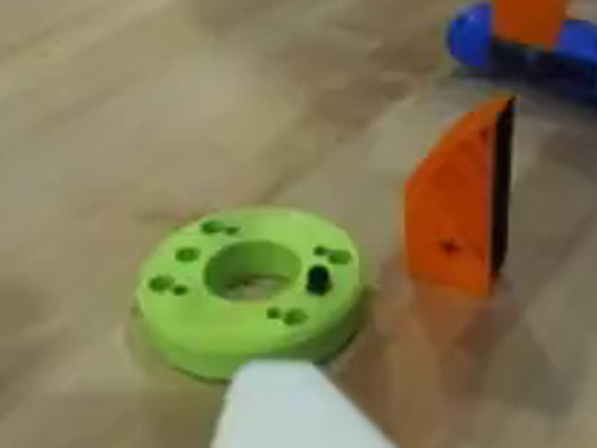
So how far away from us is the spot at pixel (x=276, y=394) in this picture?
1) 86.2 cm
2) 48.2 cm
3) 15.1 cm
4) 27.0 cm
3)
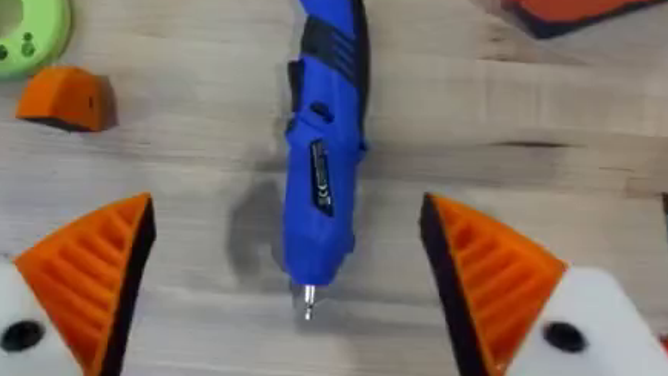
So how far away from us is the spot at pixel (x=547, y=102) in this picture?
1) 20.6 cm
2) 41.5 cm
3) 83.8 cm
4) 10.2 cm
2)
